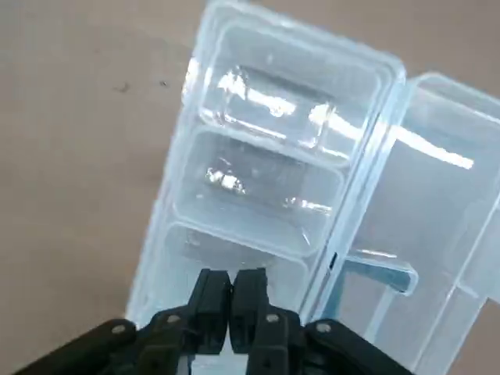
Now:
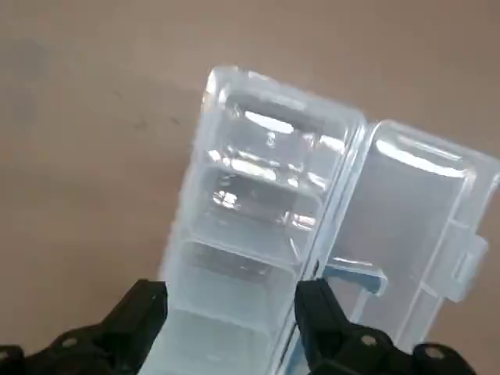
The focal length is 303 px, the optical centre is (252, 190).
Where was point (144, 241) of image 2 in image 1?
[125, 227]
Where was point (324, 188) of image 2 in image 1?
[347, 160]
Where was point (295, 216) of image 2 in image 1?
[304, 199]
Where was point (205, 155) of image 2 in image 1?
[197, 114]
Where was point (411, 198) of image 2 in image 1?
[438, 181]
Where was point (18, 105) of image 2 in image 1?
out of view
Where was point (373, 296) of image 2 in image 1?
[401, 296]
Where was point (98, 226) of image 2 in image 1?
[71, 210]
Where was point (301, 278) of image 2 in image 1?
[314, 272]
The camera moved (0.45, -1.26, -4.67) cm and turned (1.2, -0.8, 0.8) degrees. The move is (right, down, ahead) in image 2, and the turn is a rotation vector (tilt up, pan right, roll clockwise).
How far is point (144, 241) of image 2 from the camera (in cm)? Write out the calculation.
Match in image 1: (125, 227)
Lens distortion: small
Corrected for the turn = (125, 227) rotated by (-1.2, 0.8, -0.8) degrees = (130, 235)
Shift in x = 130 - 144 = -14 px
Pixels from centre = 130 - 252 = -122 px
Depth = (focal length * move right - pixels from centre * move ahead) / shift = (303 * 0.45 - (-122) * (-4.67)) / (-14) = (136.35 - 569.74) / (-14) = -433.39 / (-14) = 31.0 cm
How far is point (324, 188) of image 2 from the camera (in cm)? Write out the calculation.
Match in image 1: (347, 160)
Lens distortion: small
Corrected for the turn = (347, 160) rotated by (-1.2, 0.8, -0.8) degrees = (351, 165)
Shift in x = 351 - 324 = 27 px
Pixels from centre = 351 - 252 = 99 px
Depth = (focal length * move right - pixels from centre * move ahead) / shift = (303 * 0.45 - 99 * (-4.67)) / 27 = (136.35 - (-462.33)) / 27 = 598.68 / 27 = 22.2 cm
